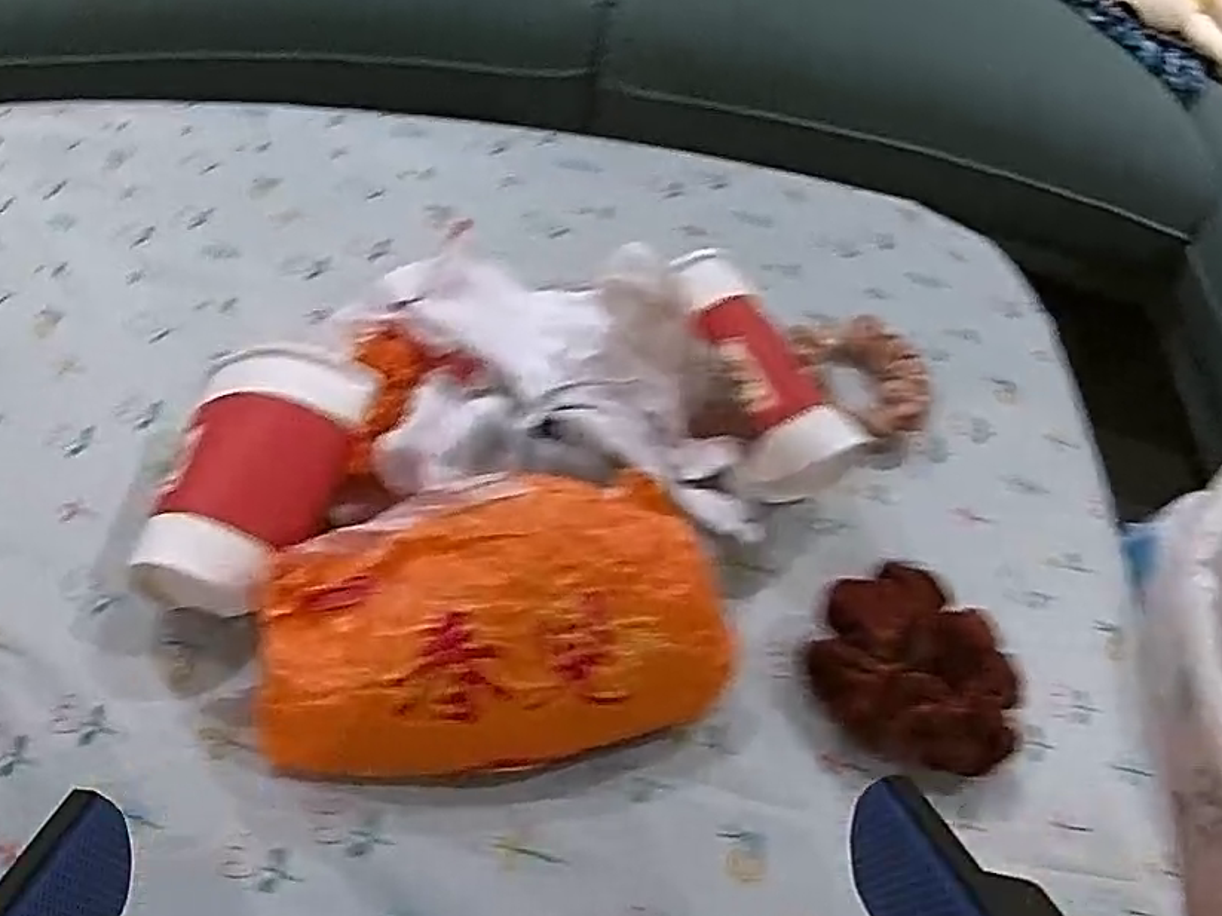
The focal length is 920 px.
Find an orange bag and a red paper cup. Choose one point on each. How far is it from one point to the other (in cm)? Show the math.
Orange bag: at (508, 622), depth ≈ 25.6 cm
Red paper cup: at (260, 468), depth ≈ 28.6 cm
Difference across the image ≈ 9.0 cm
Depth difference = 28.6 - 25.6 = 3.0 cm
Total distance = √(difference across the image² + depth difference²) = √(9.0² + 3.0²) = 9.5 cm
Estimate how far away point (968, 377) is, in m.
0.392
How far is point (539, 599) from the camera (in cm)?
25.7
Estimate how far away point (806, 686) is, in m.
0.300
